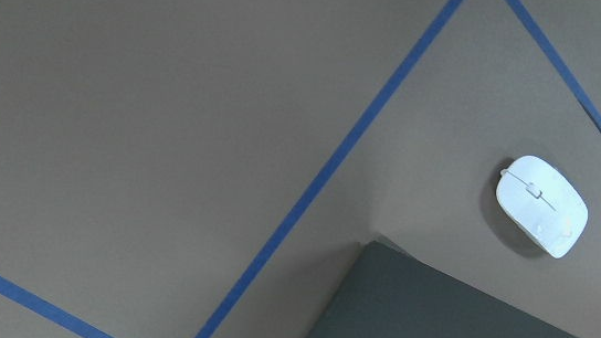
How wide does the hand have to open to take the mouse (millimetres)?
58 millimeters
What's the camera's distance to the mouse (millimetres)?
445 millimeters
